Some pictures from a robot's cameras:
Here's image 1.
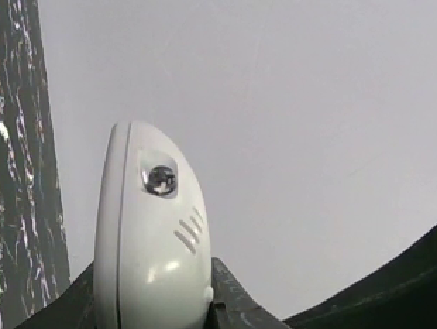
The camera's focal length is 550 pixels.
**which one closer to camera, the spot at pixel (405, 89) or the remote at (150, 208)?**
the remote at (150, 208)

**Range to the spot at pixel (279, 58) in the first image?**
30.9 inches

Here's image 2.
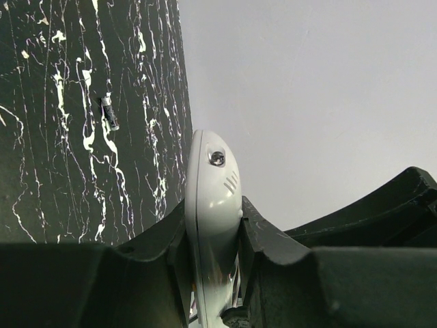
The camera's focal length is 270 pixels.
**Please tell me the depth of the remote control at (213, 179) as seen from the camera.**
3.9 inches

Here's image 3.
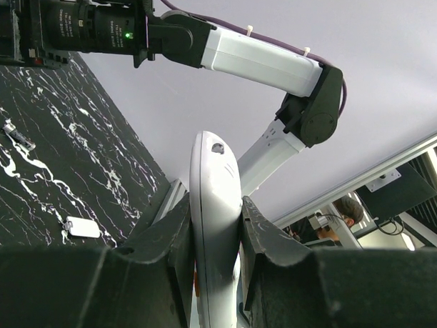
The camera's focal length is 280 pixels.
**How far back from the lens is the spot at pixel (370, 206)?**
37.6 inches

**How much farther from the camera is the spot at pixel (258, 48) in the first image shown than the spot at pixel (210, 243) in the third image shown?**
26.8 inches

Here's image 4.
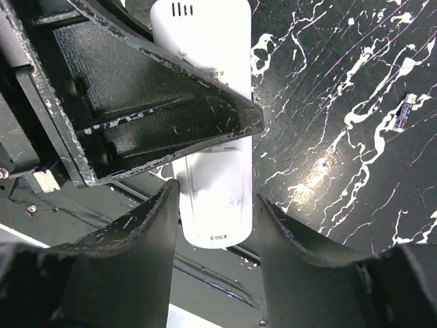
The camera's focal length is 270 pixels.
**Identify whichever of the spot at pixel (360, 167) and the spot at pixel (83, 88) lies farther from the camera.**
the spot at pixel (360, 167)

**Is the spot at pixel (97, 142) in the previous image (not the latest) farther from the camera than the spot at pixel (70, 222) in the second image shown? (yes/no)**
yes

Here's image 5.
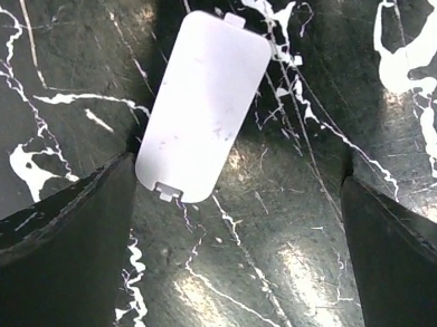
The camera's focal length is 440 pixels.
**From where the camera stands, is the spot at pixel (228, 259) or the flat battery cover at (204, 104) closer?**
the flat battery cover at (204, 104)

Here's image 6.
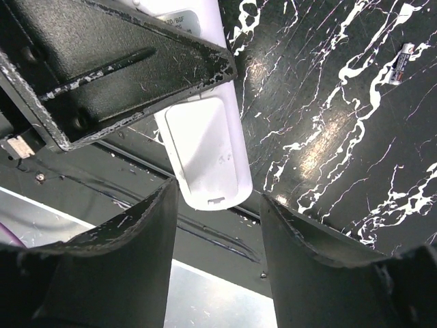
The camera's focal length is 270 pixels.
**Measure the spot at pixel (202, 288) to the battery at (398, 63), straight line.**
16.3 inches

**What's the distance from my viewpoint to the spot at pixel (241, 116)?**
12.7 inches

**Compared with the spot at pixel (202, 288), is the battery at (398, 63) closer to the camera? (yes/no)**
yes

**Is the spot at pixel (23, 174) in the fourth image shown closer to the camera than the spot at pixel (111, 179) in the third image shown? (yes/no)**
yes

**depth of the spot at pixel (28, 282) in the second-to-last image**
2.8 inches

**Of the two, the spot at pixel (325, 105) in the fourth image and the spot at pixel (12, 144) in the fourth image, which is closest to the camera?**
the spot at pixel (12, 144) in the fourth image

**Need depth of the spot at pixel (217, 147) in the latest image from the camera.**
5.6 inches

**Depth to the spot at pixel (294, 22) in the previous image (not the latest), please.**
4.8 inches

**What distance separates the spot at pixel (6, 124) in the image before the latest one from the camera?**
6.0 inches

